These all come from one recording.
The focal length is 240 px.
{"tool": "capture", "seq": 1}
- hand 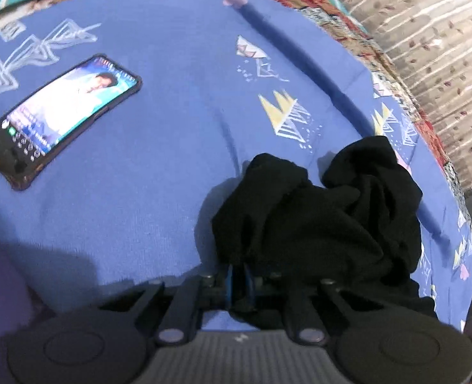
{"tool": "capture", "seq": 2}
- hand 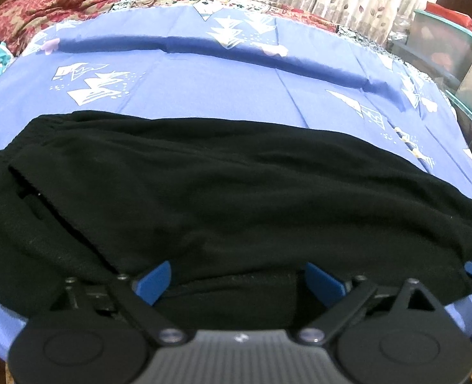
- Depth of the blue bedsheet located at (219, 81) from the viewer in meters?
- ~0.387 m.
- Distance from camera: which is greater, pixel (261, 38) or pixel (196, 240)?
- Pixel (261, 38).
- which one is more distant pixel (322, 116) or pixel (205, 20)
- Pixel (205, 20).
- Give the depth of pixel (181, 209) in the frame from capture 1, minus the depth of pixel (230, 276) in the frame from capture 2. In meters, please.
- 0.047 m.
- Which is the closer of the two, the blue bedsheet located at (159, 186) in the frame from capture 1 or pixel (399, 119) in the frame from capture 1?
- The blue bedsheet located at (159, 186) in the frame from capture 1.
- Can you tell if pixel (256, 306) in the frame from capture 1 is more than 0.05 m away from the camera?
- Yep.
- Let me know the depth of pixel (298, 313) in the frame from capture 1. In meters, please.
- ~0.069 m.
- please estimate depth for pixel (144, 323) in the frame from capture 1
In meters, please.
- ~0.066 m.
